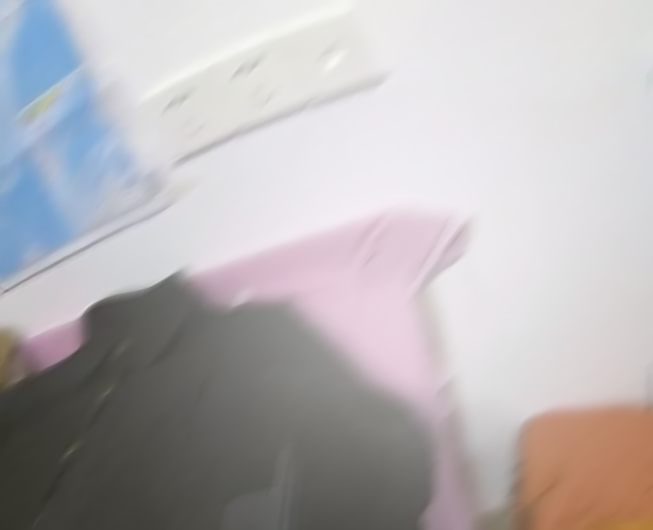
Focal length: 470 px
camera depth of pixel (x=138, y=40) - 18 inches
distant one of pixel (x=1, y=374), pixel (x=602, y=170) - pixel (x=1, y=374)
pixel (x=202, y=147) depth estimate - 20 inches
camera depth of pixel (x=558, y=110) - 18 inches
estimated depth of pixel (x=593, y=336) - 23 inches
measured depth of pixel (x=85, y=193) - 21 inches
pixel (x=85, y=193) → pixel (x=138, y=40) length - 8 inches
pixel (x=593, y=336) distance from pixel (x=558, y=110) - 13 inches
